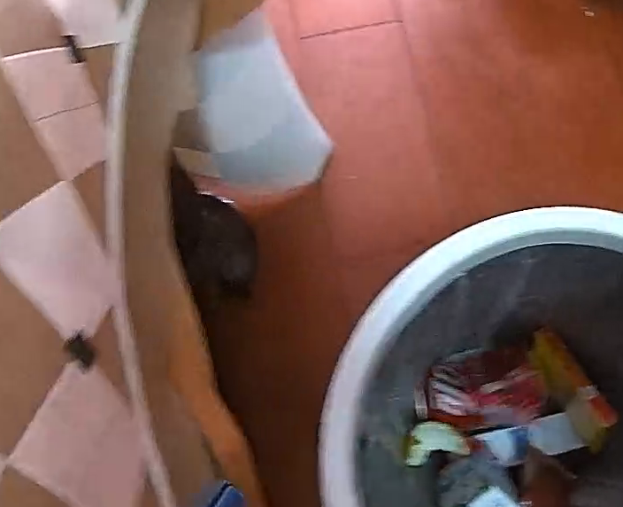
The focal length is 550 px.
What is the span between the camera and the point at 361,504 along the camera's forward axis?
0.763 feet

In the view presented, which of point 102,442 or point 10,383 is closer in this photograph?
point 10,383

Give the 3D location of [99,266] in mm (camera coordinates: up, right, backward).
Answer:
(-3, -82, -196)

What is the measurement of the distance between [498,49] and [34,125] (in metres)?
0.55

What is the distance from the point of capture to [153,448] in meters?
0.20

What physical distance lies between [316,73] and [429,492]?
0.46m

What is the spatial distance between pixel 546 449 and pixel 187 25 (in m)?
0.42

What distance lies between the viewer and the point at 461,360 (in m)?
0.45

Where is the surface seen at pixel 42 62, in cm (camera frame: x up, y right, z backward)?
(7.1, -10.2, -17.3)

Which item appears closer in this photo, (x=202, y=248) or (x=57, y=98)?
(x=57, y=98)

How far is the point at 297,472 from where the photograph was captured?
1.629 ft

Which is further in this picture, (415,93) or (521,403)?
(415,93)

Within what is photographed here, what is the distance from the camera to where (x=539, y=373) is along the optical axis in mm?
412

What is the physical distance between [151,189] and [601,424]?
34.6cm

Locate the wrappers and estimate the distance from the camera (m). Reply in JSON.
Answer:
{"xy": [501, 388], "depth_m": 0.423}

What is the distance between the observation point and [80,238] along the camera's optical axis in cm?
18.6

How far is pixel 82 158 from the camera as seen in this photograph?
0.641 ft

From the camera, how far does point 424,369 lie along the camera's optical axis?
430 mm
